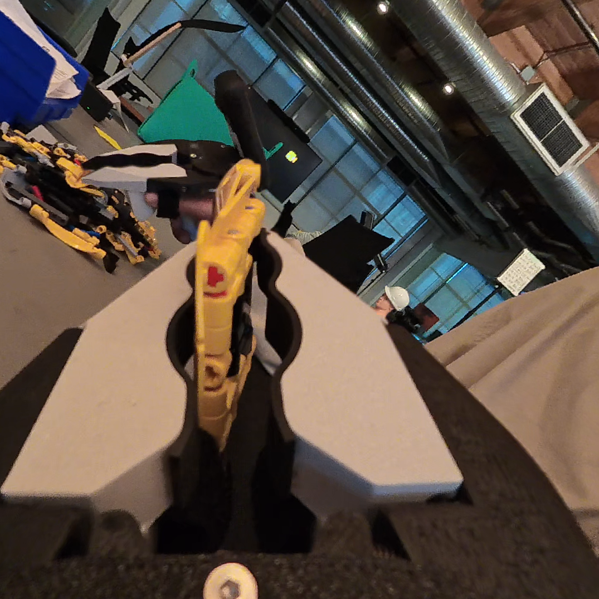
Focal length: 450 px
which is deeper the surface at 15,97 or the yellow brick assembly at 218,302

surface at 15,97

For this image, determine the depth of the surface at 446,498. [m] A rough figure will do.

0.07

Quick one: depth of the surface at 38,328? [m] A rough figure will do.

0.26

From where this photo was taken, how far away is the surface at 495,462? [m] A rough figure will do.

0.07

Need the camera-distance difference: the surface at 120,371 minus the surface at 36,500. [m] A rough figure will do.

0.02

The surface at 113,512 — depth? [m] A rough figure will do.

0.06

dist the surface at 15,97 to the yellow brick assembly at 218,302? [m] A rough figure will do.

0.54

